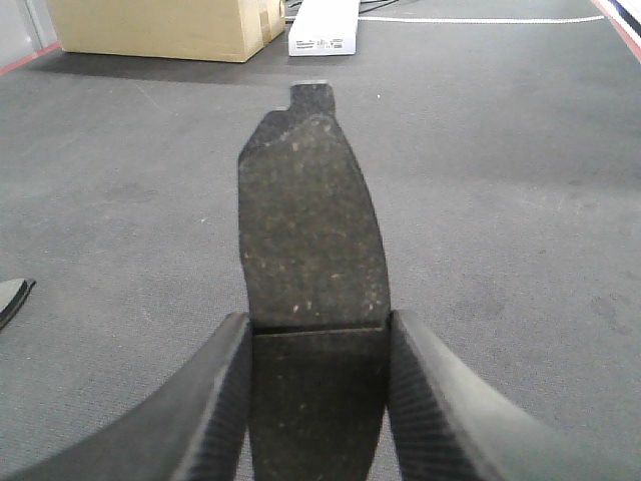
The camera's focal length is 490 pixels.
How far is the surface at [578, 124] from where the picture was taken? I'd estimate 73.7 cm.
For this image, determine the depth of the surface at [405, 361]. I'd estimate 10.7 cm.
which one is more distant the surface at [181, 420] or the surface at [579, 248] Probably the surface at [579, 248].
dist the surface at [579, 248] to the surface at [181, 420]? 52.1 cm or so.
How far into the scene is the surface at [589, 234], counting from the camera? Estimated at 52.9 cm.
How far does the surface at [458, 182] sit from the surface at [589, 234]? Around 16.1 cm.
